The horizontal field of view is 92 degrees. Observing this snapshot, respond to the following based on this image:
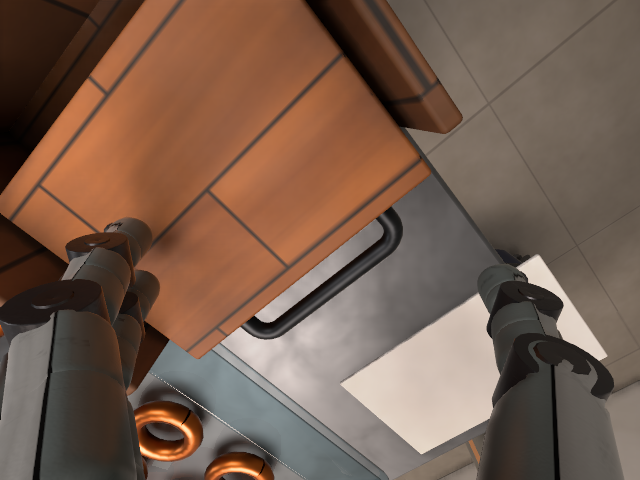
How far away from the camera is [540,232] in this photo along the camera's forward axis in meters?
1.043

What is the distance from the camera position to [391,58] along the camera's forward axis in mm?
90

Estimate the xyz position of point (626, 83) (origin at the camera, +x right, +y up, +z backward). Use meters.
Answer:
(0.868, 0.443, -0.870)

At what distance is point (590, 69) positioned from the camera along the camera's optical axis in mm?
857

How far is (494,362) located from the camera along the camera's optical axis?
24.7 cm

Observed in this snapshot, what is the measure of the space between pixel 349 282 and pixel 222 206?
0.076 meters

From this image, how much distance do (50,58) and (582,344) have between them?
1.288ft

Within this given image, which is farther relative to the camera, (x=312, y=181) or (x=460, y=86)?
(x=460, y=86)

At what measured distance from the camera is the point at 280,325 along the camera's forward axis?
17.7 centimetres

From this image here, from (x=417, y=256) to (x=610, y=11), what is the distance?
109.8cm

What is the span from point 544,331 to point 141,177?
0.505ft

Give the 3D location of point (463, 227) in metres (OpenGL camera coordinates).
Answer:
(0.096, 0.008, -0.206)

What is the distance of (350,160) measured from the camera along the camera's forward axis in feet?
0.418

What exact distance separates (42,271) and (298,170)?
0.126 meters

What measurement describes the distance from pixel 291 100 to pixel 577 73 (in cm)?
112.1

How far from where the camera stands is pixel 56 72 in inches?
6.41

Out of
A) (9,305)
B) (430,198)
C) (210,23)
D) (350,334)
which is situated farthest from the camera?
(350,334)

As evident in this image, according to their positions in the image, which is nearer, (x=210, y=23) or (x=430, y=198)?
(x=210, y=23)

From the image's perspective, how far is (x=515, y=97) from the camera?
0.884m

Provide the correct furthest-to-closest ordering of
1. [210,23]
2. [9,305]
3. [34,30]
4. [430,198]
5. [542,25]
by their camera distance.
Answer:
[542,25] > [430,198] > [34,30] > [210,23] > [9,305]

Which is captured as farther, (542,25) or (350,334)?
(542,25)

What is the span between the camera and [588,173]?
0.967 metres

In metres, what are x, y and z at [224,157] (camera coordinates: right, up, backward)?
(-0.039, 0.034, -0.127)
